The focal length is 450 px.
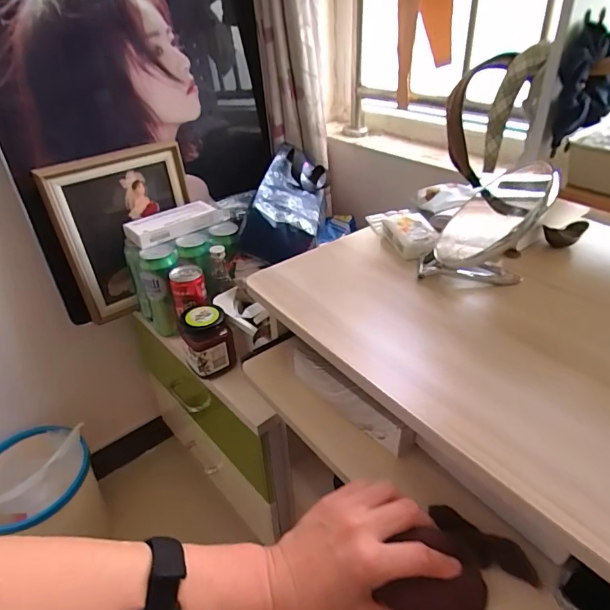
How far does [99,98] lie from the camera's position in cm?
111.7

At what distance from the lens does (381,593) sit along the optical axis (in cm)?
32.8

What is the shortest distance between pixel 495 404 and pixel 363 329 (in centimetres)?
15.6

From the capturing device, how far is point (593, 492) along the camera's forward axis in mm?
315

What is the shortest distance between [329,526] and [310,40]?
933mm

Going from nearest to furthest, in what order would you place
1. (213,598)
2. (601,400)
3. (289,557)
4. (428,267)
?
(213,598), (289,557), (601,400), (428,267)

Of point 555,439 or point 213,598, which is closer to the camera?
point 213,598

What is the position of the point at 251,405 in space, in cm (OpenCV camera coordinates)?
(-8.5, 15.9, 71.9)

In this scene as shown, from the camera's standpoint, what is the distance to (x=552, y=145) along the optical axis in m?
0.532

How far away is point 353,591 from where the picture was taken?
30.3 centimetres

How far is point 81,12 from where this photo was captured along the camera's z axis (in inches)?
30.72

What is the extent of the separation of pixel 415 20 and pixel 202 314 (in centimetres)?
75.2

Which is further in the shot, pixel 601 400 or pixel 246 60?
pixel 246 60

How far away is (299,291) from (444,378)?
0.648ft

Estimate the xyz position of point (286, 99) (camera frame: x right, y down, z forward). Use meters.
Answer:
(-0.040, -0.439, 0.966)

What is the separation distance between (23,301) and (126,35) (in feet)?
1.759

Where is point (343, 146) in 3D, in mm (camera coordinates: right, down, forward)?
(93, -381, 1092)

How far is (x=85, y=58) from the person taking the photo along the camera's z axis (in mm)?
914

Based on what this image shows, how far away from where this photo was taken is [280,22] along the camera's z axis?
915mm

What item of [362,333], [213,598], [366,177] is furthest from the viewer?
[366,177]

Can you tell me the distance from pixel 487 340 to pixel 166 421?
1.010 metres

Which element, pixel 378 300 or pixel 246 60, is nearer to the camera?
pixel 378 300

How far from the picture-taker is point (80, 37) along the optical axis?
2.775 ft
